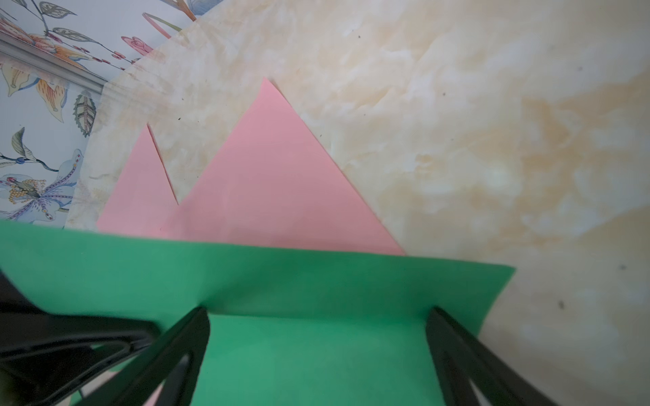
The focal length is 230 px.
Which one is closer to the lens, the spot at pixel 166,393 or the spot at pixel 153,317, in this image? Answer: the spot at pixel 166,393
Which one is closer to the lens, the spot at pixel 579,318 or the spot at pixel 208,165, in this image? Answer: the spot at pixel 579,318
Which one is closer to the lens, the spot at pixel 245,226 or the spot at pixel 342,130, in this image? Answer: the spot at pixel 342,130
